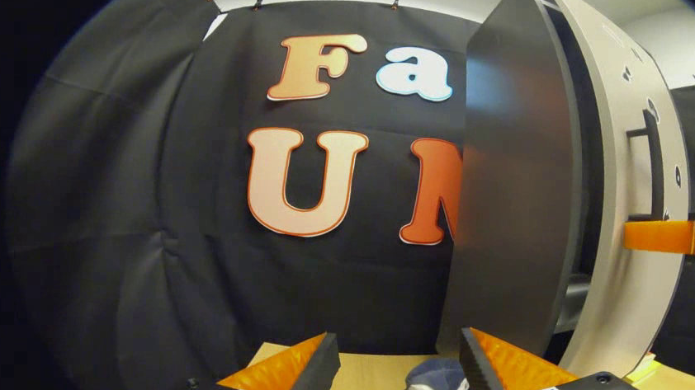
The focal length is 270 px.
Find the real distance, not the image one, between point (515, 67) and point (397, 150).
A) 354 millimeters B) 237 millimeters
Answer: A
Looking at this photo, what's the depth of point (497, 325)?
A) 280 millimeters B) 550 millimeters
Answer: A
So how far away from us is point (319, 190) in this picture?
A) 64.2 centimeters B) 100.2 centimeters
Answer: A
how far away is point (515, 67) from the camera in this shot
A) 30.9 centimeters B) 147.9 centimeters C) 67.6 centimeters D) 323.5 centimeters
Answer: A
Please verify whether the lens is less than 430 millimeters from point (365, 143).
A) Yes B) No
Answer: B
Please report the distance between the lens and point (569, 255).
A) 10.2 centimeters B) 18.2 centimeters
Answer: B
